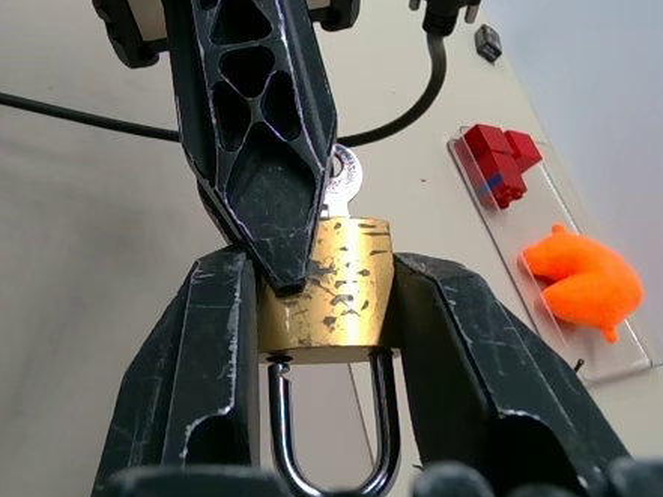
How far do you reckon the brass padlock at pixel (326, 287) is from the surface at (526, 74)? 70.1 cm
Is it the surface at (74, 344) or the brass padlock at pixel (326, 287) that's closer to the camera? the brass padlock at pixel (326, 287)
distance camera the surface at (382, 340) 9.8 cm
Pick the farther one: the surface at (305, 260) or the surface at (66, 263). the surface at (66, 263)
